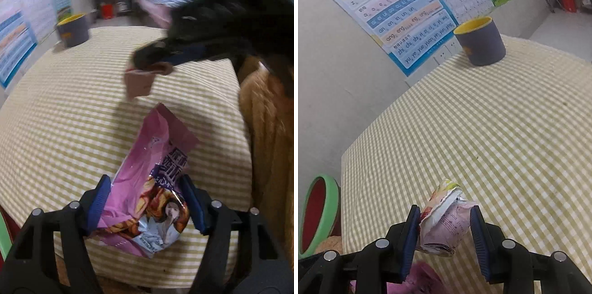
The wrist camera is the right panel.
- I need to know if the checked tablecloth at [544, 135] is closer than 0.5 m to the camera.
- Yes
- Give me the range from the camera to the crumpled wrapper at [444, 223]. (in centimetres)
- About 11.0 cm
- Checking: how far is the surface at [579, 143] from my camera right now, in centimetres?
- About 15.6 cm
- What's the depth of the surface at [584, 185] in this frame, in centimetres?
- About 13.2 cm
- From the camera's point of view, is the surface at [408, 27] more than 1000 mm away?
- No
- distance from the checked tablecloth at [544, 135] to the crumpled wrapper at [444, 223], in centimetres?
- About 15.7 cm
